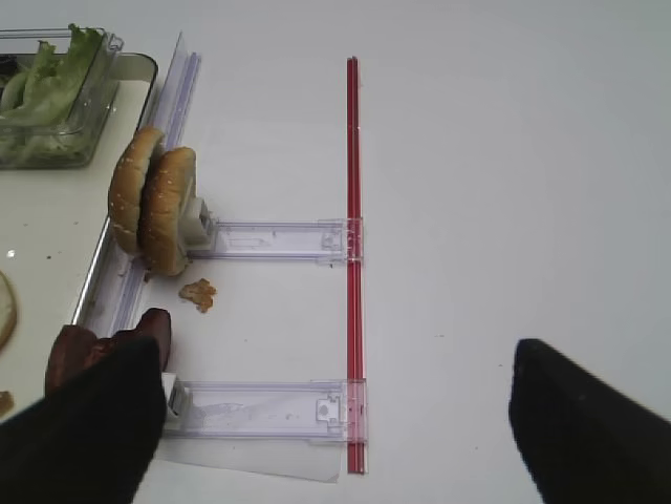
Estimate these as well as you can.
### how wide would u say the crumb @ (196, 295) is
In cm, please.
2.4 centimetres

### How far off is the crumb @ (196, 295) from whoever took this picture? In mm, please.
357 millimetres

